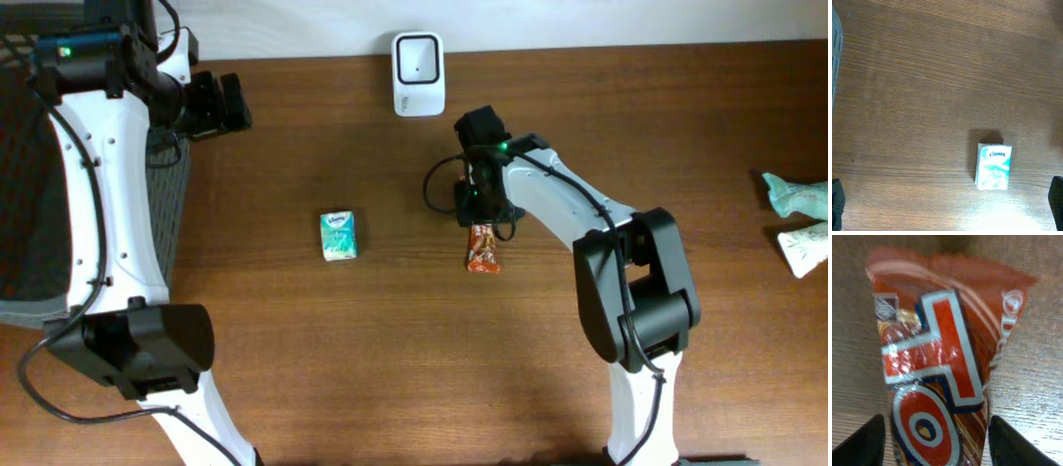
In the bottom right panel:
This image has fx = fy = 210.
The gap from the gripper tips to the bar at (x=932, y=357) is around 4.1 cm.
